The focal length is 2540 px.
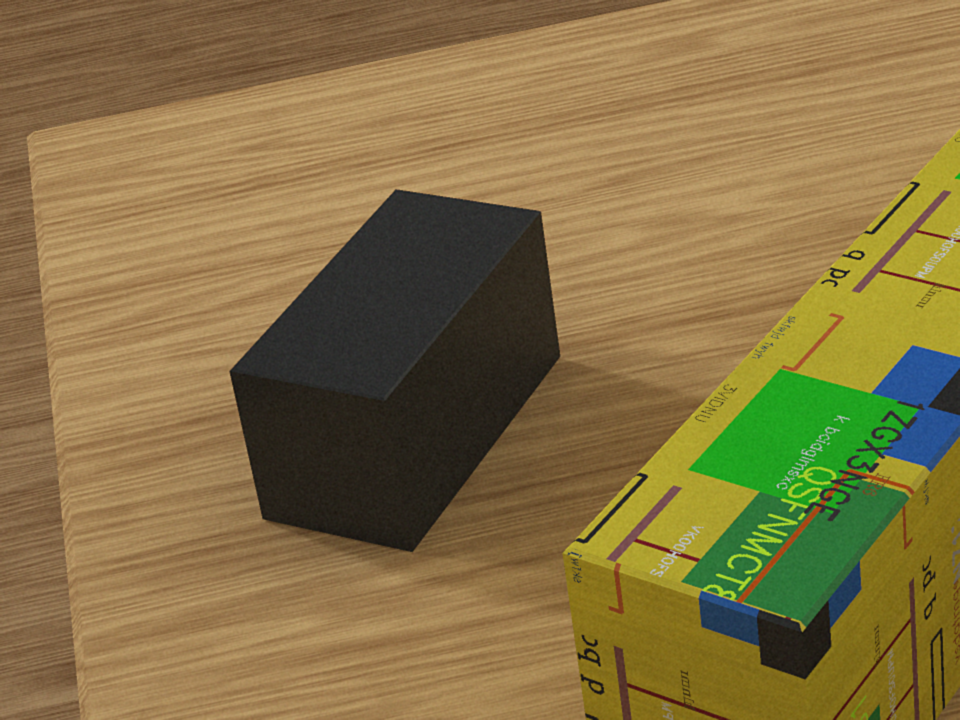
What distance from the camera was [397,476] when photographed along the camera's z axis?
42.8 centimetres

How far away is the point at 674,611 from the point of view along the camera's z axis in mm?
349

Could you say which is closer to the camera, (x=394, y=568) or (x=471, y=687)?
(x=471, y=687)

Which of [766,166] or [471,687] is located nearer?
[471,687]

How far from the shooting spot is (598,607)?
35.8 cm

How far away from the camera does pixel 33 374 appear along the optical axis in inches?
87.72

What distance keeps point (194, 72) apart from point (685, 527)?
7.706 feet

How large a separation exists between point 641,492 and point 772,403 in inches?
1.08

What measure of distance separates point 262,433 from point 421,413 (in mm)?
28

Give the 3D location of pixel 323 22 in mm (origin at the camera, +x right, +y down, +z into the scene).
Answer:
(-167, -360, 2716)

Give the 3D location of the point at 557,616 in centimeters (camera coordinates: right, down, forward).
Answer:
(1.3, 4.2, 41.9)

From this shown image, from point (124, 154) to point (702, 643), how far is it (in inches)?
10.14

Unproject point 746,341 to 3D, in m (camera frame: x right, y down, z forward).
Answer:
(0.050, -0.003, 0.476)

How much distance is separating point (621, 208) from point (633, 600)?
18.0cm

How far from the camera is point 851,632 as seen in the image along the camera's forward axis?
1.150ft

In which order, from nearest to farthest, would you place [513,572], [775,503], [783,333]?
1. [775,503]
2. [783,333]
3. [513,572]

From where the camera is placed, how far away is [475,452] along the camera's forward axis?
0.45 meters

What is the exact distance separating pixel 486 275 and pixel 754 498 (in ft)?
0.33

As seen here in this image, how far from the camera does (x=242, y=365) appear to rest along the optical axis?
432 millimetres

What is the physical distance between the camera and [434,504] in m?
0.44

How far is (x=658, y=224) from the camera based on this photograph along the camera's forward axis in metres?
0.51

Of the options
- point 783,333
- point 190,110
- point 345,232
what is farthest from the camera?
point 190,110
